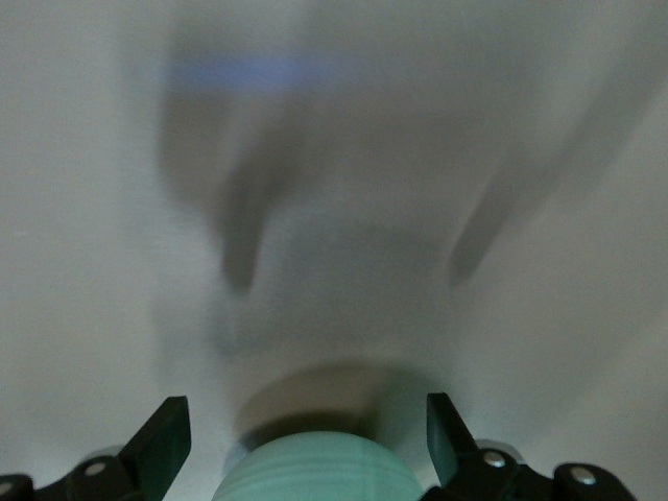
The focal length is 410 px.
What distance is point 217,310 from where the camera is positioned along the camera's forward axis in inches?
7.11

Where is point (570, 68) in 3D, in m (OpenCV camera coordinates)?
(0.076, -0.060, 0.129)

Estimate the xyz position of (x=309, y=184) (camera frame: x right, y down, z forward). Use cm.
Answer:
(-1.0, -2.5, 14.8)

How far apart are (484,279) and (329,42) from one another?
0.117m

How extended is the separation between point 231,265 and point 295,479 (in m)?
0.111

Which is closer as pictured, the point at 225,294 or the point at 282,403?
the point at 225,294

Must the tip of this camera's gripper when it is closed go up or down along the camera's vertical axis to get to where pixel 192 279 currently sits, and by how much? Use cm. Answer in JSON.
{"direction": "up", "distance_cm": 4.8}

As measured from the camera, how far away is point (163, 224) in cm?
15.4

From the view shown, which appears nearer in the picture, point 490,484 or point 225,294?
point 490,484

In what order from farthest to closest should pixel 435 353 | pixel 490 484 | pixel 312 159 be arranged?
pixel 435 353 > pixel 312 159 > pixel 490 484

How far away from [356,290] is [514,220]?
71 mm

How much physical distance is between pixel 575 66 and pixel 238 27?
0.107m

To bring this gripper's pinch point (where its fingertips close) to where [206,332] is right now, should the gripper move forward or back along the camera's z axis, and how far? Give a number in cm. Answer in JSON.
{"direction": "forward", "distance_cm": 2.4}

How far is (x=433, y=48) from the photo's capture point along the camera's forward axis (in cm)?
12.4

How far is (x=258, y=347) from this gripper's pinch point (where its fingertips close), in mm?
44

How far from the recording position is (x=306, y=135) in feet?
0.450

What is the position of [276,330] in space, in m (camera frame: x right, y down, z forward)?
(-0.028, 0.037, 0.190)

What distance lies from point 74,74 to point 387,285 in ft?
0.444

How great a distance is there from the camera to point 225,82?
0.126 m

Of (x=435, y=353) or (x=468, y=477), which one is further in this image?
(x=435, y=353)

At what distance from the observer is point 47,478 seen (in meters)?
0.250

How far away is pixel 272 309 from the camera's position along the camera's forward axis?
0.182 metres

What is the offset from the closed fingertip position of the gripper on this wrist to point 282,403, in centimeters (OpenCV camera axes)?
(-1.9, 2.4, 5.9)

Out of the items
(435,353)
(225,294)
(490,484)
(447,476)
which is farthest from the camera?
(435,353)

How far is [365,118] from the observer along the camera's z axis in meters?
0.135

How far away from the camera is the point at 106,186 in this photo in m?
0.144

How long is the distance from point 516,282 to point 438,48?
10.7 centimetres
